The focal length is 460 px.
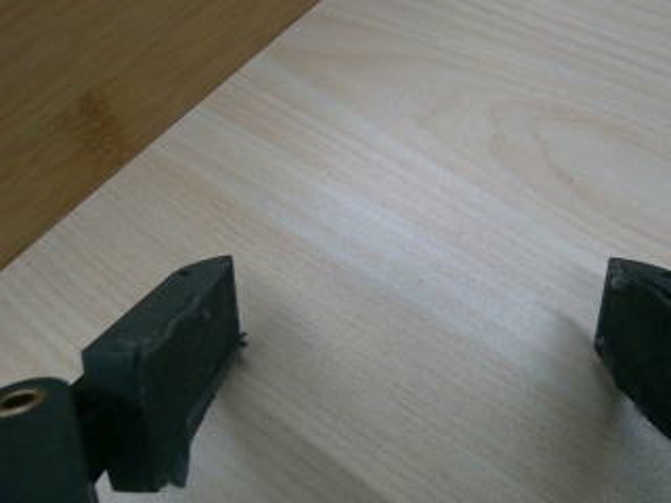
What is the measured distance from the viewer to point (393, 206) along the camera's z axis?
0.119 m

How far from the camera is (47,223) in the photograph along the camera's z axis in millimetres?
122

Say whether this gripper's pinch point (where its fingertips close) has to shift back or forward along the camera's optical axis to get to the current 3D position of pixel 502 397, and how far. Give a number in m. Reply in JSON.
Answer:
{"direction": "back", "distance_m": 0.018}

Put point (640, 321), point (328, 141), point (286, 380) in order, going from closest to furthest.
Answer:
1. point (640, 321)
2. point (286, 380)
3. point (328, 141)

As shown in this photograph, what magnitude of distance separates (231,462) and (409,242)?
6.3 centimetres

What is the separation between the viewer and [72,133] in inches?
4.56

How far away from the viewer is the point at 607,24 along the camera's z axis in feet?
0.490

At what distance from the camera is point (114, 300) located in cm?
11.3

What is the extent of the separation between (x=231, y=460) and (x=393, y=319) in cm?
4.4

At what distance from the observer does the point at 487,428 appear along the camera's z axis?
0.296 ft

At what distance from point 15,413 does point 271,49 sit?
133mm

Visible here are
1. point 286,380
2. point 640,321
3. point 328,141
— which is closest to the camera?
point 640,321

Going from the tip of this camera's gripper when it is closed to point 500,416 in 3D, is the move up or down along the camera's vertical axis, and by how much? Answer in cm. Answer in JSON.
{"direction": "down", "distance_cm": 2.8}

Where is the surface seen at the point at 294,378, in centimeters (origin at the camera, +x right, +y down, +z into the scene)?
(-0.9, 2.7, 9.9)

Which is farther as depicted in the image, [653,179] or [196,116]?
[196,116]

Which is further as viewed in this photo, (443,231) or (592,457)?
(443,231)

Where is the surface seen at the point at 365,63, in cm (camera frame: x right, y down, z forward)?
(1.0, -6.1, 14.7)

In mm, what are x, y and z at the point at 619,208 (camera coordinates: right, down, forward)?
(74, -11, 113)

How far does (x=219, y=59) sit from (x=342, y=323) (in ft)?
0.299

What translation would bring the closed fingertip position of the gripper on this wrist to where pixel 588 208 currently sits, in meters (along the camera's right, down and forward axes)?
(0.047, -0.018, 0.002)

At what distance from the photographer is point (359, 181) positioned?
4.89 inches

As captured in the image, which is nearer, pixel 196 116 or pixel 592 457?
pixel 592 457

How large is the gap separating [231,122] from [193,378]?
0.089m

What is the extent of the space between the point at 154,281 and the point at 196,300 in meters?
0.047

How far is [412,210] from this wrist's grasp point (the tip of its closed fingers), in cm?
1.9

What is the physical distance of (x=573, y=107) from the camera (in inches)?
5.18

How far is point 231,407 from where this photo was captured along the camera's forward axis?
0.321 ft
